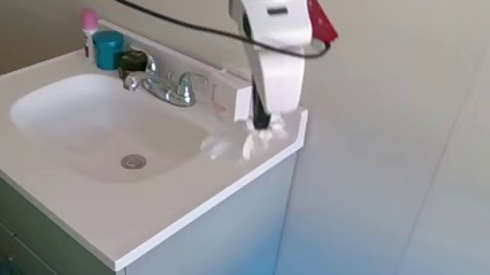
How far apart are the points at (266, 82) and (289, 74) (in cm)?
2.5
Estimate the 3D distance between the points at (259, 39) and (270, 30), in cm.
1.4
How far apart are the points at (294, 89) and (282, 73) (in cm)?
2.5
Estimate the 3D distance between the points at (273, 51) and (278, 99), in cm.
5.4
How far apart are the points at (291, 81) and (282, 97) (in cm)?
2.1
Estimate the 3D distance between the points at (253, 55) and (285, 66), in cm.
8.2
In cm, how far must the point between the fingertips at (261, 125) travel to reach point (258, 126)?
1.0
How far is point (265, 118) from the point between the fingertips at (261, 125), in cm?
2.2
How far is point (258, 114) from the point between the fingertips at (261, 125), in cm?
3.1
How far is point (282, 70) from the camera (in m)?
0.561
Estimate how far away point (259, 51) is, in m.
0.558
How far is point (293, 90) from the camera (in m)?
0.575
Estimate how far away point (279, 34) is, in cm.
54.2
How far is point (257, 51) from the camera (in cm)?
56.0
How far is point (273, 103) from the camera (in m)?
0.584
